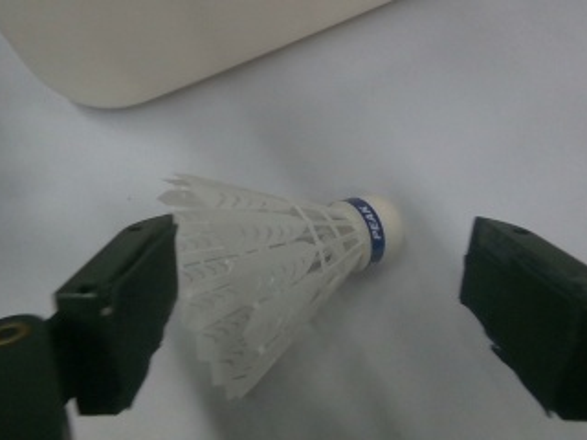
Order the surface at (272, 191) and the surface at (235, 336) by distance to the camera: which is closest?
=> surface at (235, 336)
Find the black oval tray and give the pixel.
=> Not in frame
depth of the table at (536, 110)
(in mm) Just the number.
=> 195
